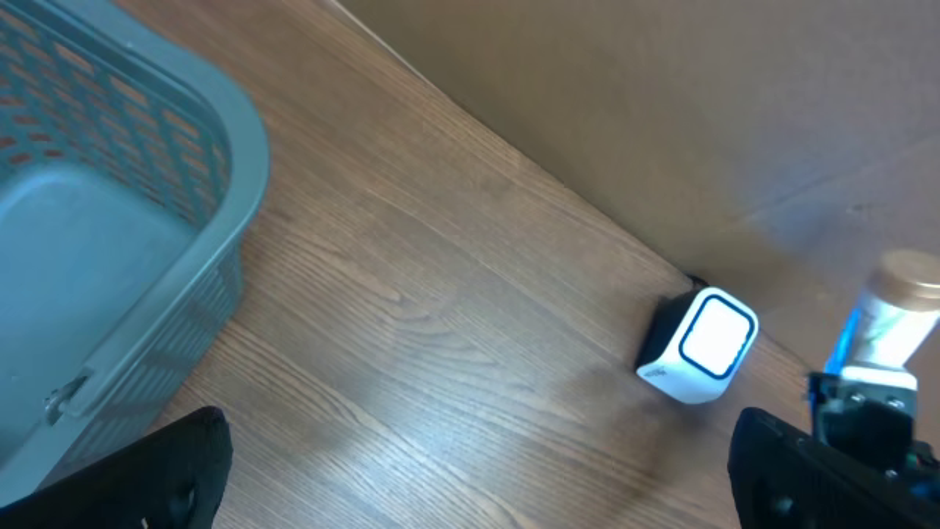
1. Is the grey plastic basket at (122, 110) beyond where the jaws end up after a 0.1 m advance along their pointing direction?
a: Yes
b: No
a
2. What's the horizontal offset of the grey plastic basket from the tool tip in this view?
a: left 0.23 m
b: right 0.23 m
a
3. Given the wrist camera frame, should the end effector be moved up or down to point directly at the grey plastic basket?
a: up
b: down
a
